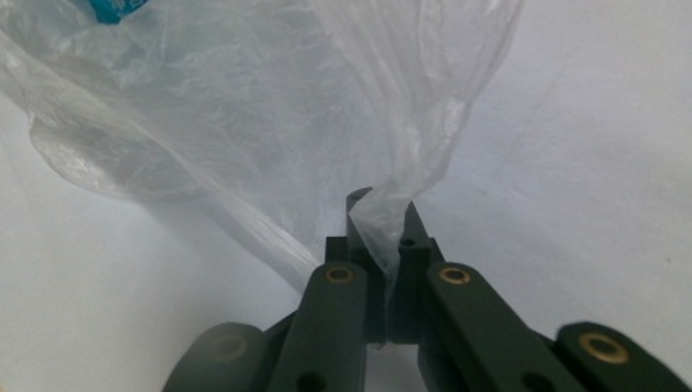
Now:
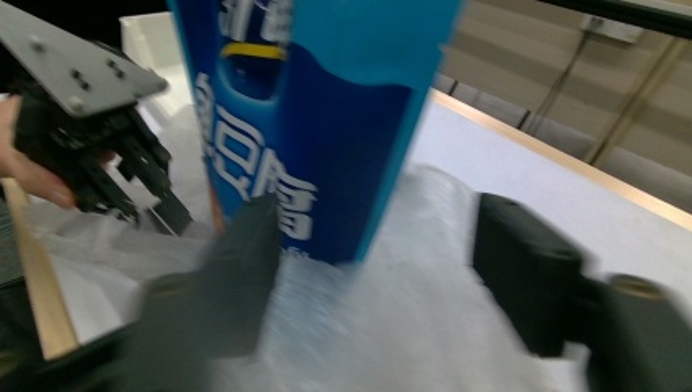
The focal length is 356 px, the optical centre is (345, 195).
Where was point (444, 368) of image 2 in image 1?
[427, 53]
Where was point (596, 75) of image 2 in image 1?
out of view
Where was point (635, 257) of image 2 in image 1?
out of view
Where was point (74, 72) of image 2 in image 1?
out of view
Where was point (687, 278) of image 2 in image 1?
out of view
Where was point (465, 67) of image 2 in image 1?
out of view
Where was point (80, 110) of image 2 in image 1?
out of view
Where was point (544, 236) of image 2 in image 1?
on the gripper
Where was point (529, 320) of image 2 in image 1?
on the gripper
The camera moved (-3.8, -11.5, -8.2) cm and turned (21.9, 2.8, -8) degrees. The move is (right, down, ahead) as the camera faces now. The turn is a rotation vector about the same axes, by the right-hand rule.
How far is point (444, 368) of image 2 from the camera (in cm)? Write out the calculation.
In image 1: (427, 53)
Lens distortion: small
Corrected for the turn = (427, 53) rotated by (-21.9, -2.8, 8) degrees = (412, 207)
Disparity in y = 207 − 368 = -161 px
Pixels from centre = 207 − 195 = 12 px
Depth = (focal length × move down − pixels from centre × move ahead) / disparity = (356 × (-11.5) − 12 × (-8.2)) / (-161) = (-4094 − (-98.4)) / (-161) = -3995.6 / (-161) = 24.8 cm
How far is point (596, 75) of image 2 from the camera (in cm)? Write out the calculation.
In image 1: out of view, so can't triangulate
Estimated depth ≈ 125.1 cm
